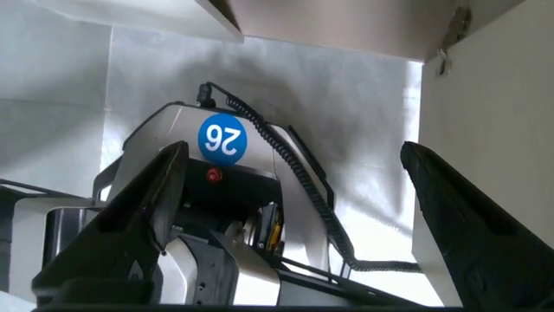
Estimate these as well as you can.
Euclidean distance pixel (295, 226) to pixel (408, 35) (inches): 17.3
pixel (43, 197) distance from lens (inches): 15.0
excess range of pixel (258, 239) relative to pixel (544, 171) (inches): 9.2
